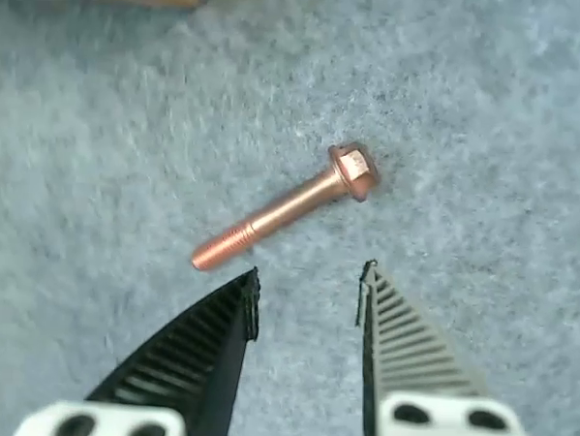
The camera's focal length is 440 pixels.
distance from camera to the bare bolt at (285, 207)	6 inches
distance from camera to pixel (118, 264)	7 inches
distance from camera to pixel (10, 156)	6 inches
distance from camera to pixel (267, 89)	6 inches
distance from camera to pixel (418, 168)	6 inches
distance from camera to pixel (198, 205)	6 inches
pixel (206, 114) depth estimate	6 inches
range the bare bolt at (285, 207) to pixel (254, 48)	2 inches
